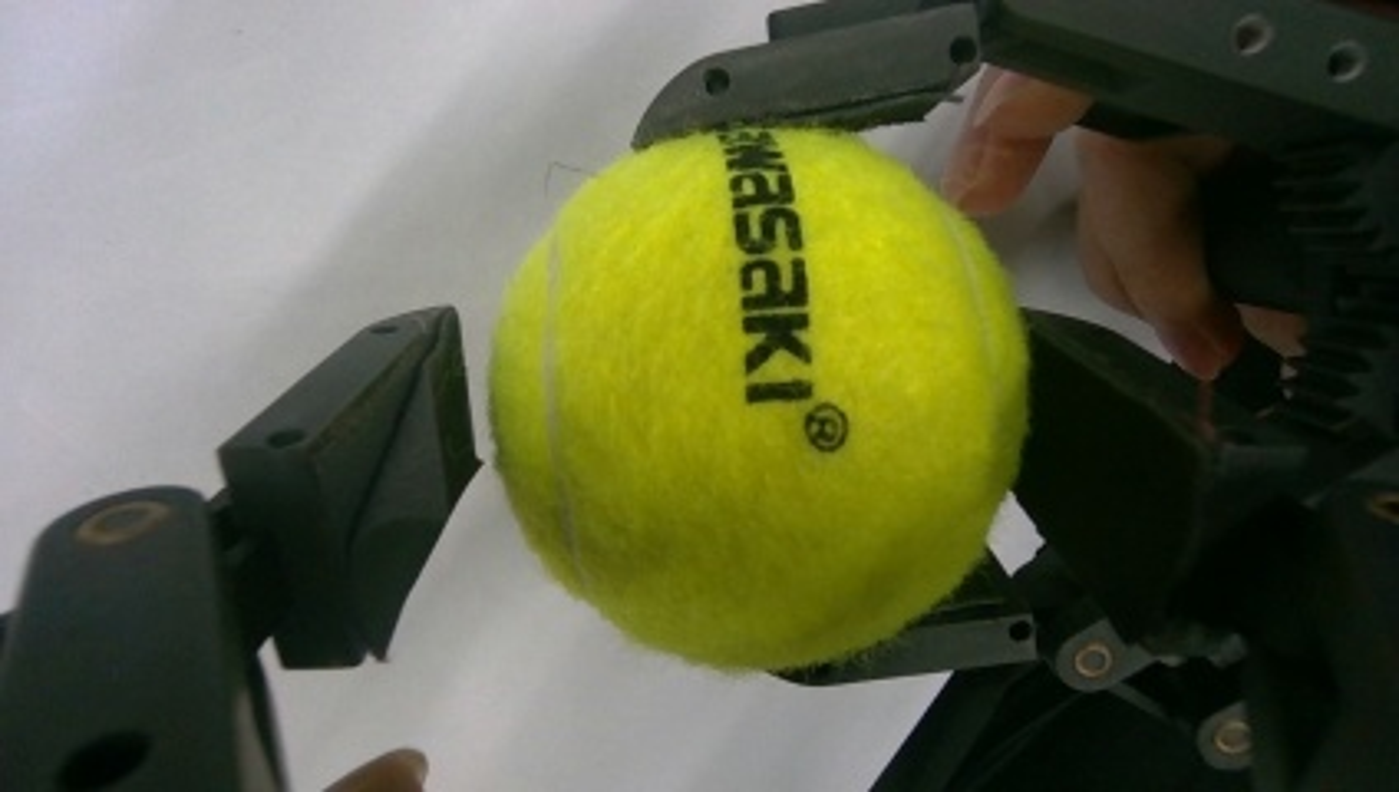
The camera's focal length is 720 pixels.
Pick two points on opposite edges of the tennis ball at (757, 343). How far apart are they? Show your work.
Actual size: about 5.8 cm
Edge pixels: (757, 130), (757, 668)
Size in pixels = 668 - 130 = 538 px
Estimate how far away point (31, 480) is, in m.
0.14
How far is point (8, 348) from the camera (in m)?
0.13
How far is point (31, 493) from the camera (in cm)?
13.8
